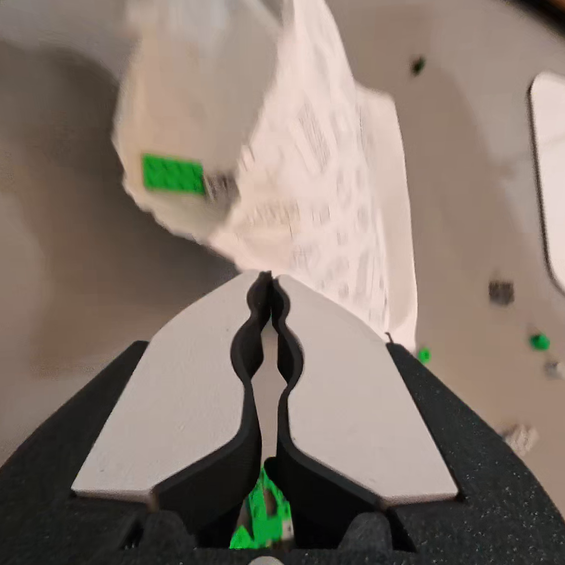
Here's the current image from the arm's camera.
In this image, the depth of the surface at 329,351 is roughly 3.6 in.
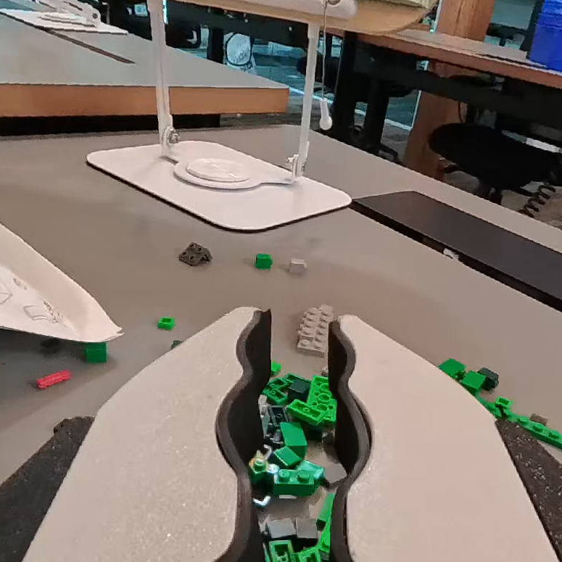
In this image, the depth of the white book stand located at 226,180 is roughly 22.1 in.
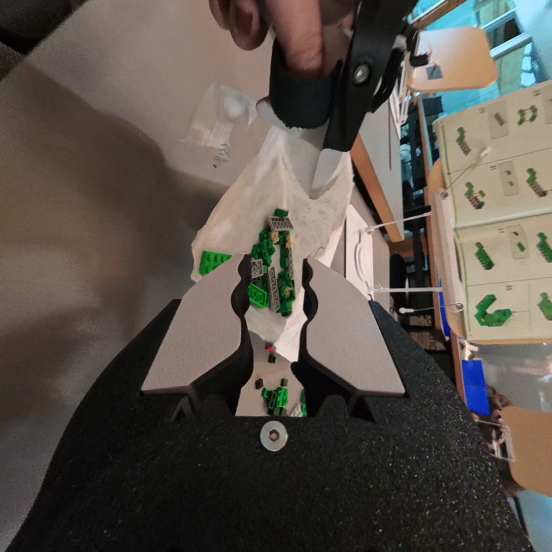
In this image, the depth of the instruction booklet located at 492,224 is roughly 14.7 in.
